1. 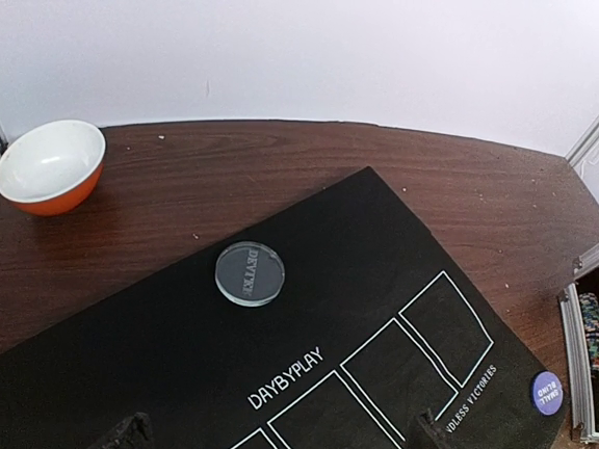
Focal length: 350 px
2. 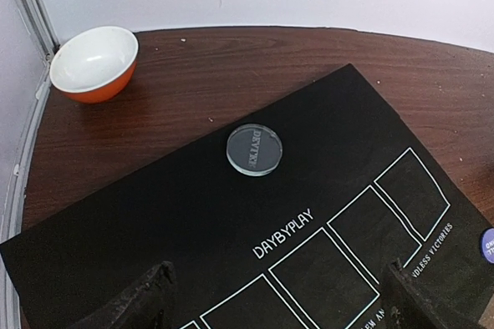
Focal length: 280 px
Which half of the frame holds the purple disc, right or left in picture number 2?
right

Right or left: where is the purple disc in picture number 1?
right

